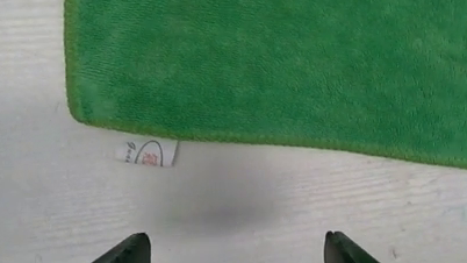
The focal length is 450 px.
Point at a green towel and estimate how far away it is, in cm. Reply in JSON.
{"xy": [426, 21], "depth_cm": 20.2}
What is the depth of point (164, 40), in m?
0.19
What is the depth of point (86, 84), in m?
0.19
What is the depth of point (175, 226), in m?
0.21
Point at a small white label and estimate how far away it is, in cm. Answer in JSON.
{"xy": [153, 151], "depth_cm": 20.1}
